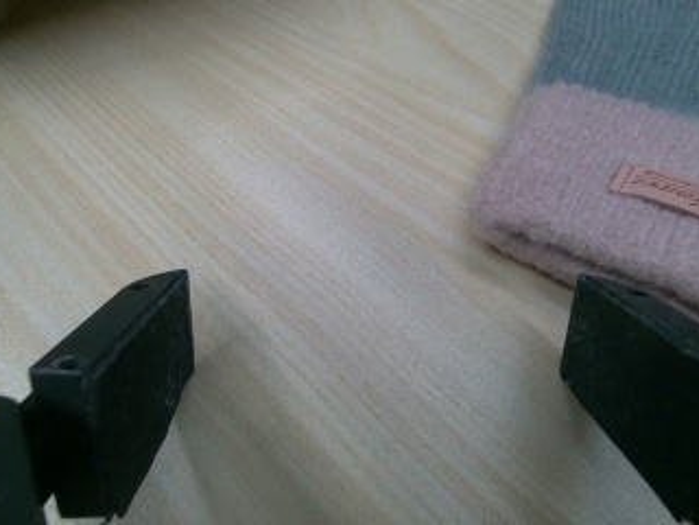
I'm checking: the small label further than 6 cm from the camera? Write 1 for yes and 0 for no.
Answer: 1
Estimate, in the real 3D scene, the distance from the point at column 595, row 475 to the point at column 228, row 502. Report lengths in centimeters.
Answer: 7.1 cm
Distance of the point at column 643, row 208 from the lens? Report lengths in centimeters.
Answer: 10.4 cm
